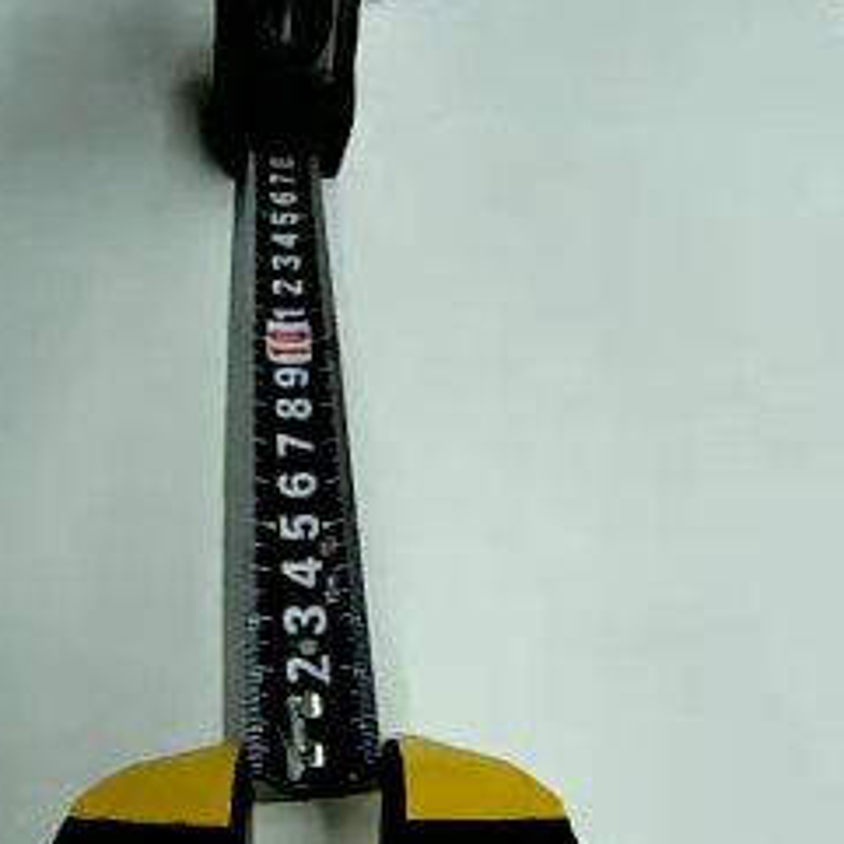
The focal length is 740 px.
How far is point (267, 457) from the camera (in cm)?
16.0
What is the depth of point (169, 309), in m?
0.20
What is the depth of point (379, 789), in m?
0.12
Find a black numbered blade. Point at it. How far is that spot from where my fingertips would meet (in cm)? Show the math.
Where the fingertips would meet: at (345, 721), depth ≈ 12.5 cm
Black numbered blade: at (306, 660), depth ≈ 13.0 cm
Forward = object depth - fingertip depth = 13.0 - 12.5 = 0.5 cm
Right of the fingertips ≈ -0.7 cm
Down from the fingertips ≈ -1.1 cm
Total distance = sqrt(forward^2 + right^2 + down^2) = sqrt(0.5^2 + (-0.7)^2 + (-1.1)^2) = 1.4 cm
